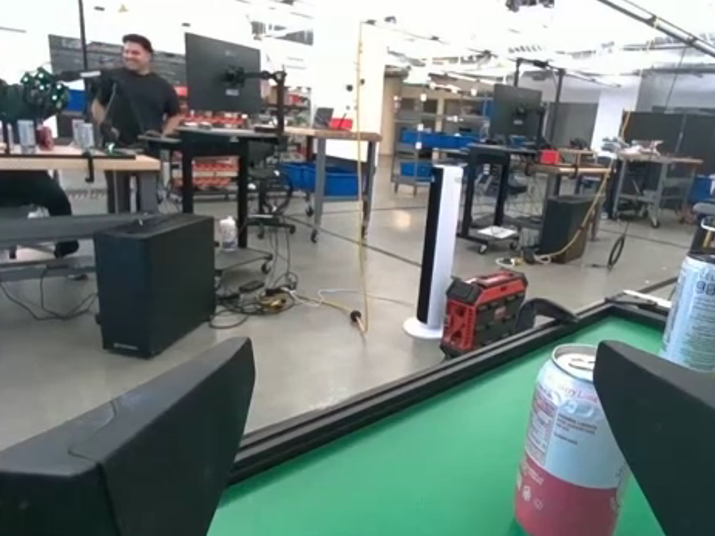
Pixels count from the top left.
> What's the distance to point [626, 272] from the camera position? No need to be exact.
3.4 m
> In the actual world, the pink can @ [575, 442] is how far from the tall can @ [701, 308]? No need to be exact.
0.3 m
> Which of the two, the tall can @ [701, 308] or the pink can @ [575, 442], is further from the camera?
the tall can
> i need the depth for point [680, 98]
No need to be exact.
4.6 m
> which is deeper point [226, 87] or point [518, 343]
point [226, 87]
